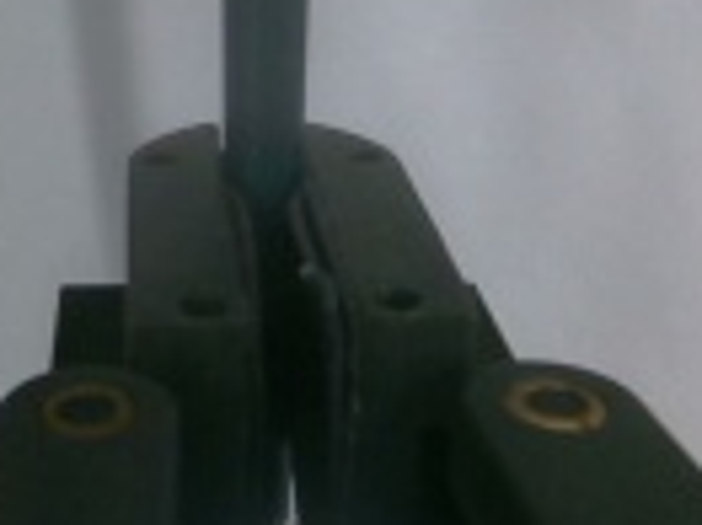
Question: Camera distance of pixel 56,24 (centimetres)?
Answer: Roughly 15.1 cm.

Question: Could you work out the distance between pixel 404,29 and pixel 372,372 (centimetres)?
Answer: approx 8.9 cm

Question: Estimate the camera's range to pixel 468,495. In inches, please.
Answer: Depth: 2.8 in.

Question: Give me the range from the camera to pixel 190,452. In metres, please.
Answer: It's about 0.075 m away.

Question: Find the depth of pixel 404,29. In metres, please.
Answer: The depth is 0.155 m.

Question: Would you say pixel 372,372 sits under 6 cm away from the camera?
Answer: no

